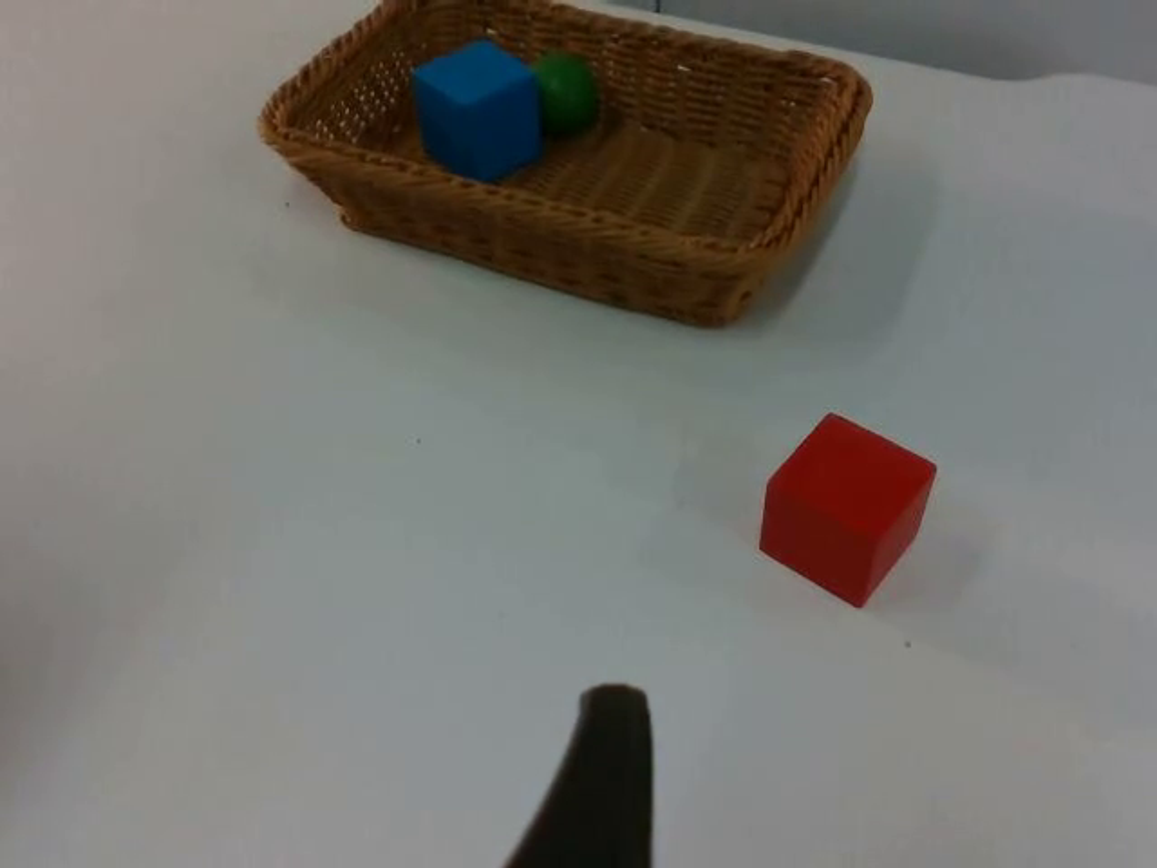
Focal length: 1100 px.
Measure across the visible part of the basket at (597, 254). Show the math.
Real size: about 29.8 cm
Edge pixels: (290, 78), (823, 206)
Apparent size = sqrt((823 - 290)^2 + (206 - 78)^2) = 548 px
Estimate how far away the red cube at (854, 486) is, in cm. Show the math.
Real size: about 6.6 cm
Edge pixels: (803, 574), (884, 437)
Apparent size = sqrt((884 - 803)^2 + (574 - 437)^2) = 159 px
Distance = focal length * real size / apparent size = 1100 * 6.6 / 159 = 45.7 cm
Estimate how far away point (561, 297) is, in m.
0.586
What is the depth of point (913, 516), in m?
0.446
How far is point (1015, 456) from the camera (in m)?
0.504
